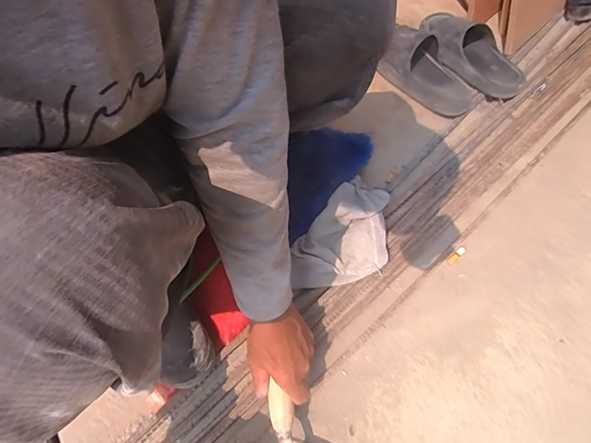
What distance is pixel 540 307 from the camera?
1.767 feet

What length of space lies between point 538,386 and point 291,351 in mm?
347

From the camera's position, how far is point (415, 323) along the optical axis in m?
0.553

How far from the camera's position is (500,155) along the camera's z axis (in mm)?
656

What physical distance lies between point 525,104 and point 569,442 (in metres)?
0.584

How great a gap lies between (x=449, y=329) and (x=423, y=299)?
5.4 centimetres

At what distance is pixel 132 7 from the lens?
0.640 ft

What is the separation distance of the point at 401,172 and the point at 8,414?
62.1 centimetres

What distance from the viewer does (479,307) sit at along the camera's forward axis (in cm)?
55.4

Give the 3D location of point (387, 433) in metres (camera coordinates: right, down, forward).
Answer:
(0.124, 0.283, 0.495)

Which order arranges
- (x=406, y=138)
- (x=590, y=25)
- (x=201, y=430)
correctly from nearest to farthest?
(x=201, y=430), (x=406, y=138), (x=590, y=25)

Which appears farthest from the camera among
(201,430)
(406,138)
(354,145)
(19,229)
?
(406,138)

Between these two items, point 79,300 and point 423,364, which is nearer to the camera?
point 79,300

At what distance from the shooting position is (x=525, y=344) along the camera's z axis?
20.55 inches

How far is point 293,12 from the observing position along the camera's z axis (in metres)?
0.289

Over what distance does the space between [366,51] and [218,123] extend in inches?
5.34

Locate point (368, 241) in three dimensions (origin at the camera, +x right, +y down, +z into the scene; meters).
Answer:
(0.113, 0.031, 0.566)

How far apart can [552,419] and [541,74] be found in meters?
0.616

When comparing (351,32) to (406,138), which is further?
(406,138)

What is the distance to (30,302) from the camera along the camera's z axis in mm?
155

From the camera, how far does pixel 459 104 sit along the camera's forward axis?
0.713 metres

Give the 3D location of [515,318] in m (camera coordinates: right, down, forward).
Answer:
(0.326, 0.143, 0.539)

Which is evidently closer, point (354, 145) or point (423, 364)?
point (423, 364)
